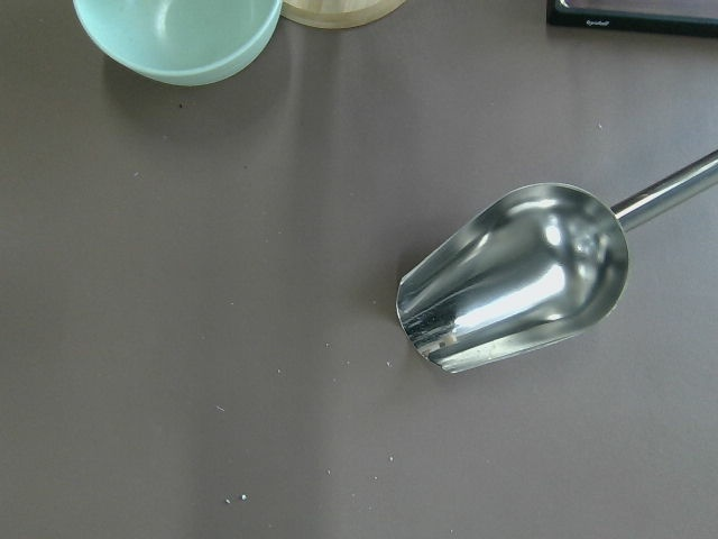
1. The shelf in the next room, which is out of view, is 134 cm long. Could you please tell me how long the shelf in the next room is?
The shelf in the next room is 134 cm long.
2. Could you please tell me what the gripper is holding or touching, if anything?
No gripper can be seen in this photo, and nothing in view appears to be held.
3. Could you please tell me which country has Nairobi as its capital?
Kenya
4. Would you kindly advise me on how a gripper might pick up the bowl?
It could gently pinch the bowl's rim from above and keep it level while lifting.
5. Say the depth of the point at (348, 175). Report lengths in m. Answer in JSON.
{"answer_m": 0.368}
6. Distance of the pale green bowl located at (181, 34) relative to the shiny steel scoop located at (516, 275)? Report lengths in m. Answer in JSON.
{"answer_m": 0.290}
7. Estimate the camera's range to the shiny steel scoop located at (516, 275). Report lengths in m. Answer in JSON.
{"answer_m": 0.333}
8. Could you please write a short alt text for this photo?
A shiny metal scoop lies on a dark grey-brown surface, with a pale green bowl partly in view at the top.
